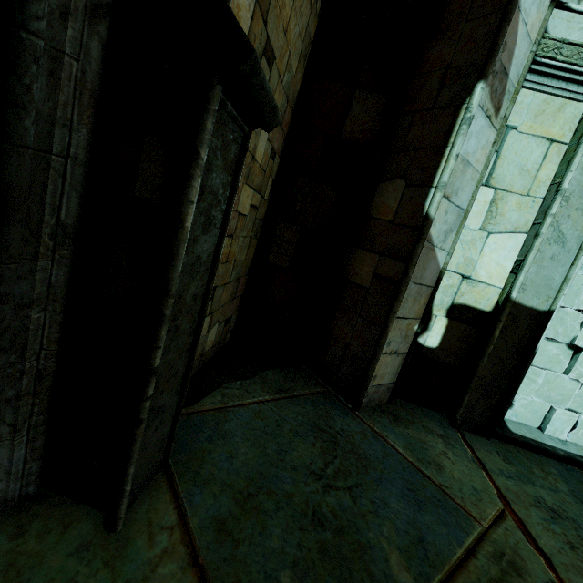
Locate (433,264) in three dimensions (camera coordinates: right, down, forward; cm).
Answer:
(186, -35, 382)

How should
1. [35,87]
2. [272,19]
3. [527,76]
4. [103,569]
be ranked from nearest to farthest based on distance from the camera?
[35,87] → [103,569] → [272,19] → [527,76]

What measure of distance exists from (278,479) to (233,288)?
2.33 meters

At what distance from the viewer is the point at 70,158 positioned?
137 centimetres

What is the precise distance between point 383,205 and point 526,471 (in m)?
3.90

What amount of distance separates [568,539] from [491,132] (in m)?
4.41

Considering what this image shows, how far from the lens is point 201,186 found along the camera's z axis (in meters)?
1.48

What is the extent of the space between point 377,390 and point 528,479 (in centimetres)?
200

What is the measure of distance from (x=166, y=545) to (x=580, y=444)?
20.6ft

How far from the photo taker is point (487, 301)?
4.25 meters

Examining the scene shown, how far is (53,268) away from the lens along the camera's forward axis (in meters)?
1.47

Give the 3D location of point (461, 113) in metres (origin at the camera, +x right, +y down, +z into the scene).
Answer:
(1.92, -2.02, 3.30)

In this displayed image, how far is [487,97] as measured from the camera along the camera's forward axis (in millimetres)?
3289

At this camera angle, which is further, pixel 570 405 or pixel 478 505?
pixel 570 405

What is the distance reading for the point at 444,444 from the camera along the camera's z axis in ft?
12.4

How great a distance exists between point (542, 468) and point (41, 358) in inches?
222

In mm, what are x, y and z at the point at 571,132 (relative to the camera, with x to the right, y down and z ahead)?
(3634, -2062, 3781)

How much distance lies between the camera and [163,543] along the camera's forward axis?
1775mm

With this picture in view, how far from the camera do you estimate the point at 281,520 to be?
2137 mm

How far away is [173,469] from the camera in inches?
89.4

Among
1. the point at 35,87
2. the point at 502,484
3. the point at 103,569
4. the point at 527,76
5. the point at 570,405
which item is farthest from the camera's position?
the point at 570,405

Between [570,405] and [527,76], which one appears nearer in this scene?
[527,76]

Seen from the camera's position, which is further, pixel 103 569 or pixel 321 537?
pixel 321 537
